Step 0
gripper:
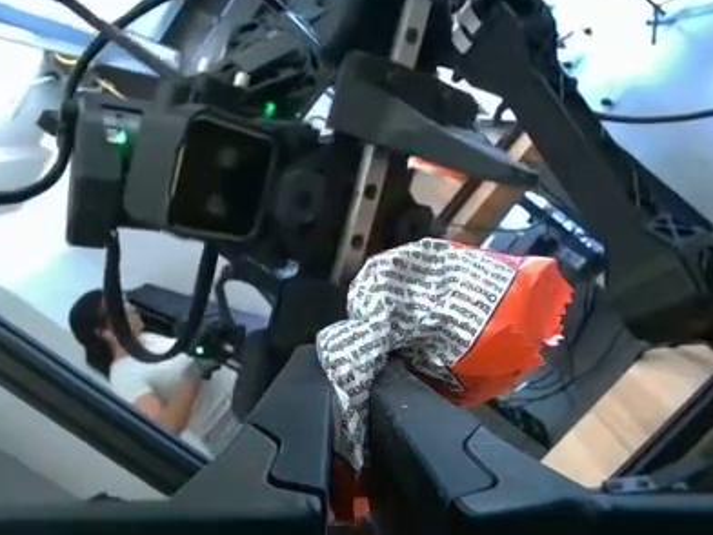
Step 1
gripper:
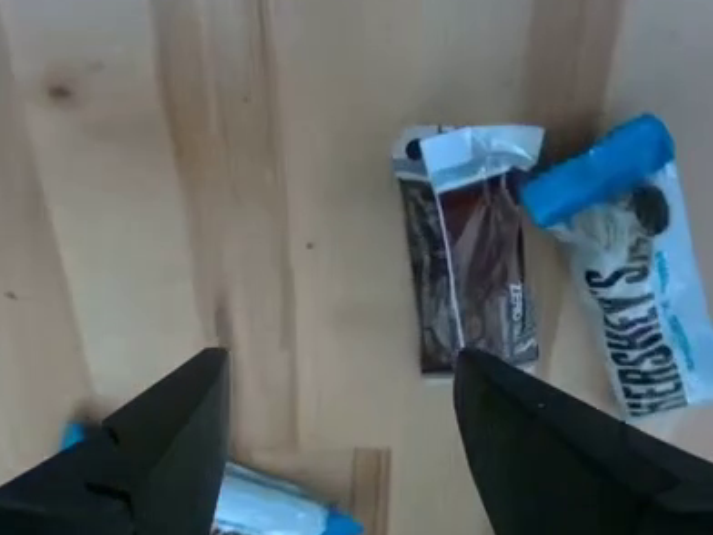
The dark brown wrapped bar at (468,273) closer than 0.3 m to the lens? yes
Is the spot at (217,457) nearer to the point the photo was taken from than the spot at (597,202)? yes
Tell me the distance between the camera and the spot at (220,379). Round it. approx. 0.1 m
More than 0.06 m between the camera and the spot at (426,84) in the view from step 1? yes
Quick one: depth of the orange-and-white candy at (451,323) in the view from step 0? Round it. approx. 0.1 m
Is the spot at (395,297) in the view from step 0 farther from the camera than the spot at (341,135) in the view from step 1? no
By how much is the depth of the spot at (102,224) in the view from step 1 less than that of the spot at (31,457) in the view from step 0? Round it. 2.7 m
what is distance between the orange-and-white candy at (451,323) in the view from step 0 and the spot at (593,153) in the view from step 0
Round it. approx. 0.4 m
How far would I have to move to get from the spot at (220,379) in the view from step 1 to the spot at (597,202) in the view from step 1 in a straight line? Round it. approx. 0.1 m
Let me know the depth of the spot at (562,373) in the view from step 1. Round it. approx. 0.2 m
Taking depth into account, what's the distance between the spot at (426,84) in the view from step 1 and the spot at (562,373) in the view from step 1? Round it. approx. 0.1 m
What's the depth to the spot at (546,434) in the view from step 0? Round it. approx. 1.7 m
